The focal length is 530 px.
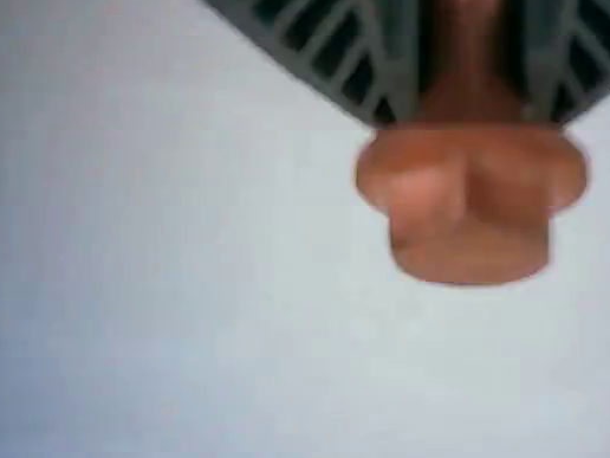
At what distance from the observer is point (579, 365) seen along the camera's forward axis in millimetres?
242

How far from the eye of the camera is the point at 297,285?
230 mm

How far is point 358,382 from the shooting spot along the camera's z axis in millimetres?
243

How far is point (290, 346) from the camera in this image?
0.238 m

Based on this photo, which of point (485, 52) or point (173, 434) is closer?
point (485, 52)

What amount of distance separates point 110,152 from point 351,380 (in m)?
0.142

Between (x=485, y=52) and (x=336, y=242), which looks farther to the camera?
(x=336, y=242)

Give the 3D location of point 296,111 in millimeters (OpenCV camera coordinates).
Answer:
(-3, -46, 210)

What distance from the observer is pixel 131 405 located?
246 mm

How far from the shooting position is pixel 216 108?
209 millimetres

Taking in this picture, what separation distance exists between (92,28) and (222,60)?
0.154 feet

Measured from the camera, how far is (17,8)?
198 mm

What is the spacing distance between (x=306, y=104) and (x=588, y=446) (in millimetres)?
212

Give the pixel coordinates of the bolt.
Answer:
(468,201)

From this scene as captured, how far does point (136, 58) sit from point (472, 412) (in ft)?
0.691

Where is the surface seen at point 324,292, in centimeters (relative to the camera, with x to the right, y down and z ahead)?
(0.8, 2.8, 23.1)

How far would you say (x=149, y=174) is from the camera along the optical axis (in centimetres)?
21.7

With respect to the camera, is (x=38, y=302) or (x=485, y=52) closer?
(x=485, y=52)
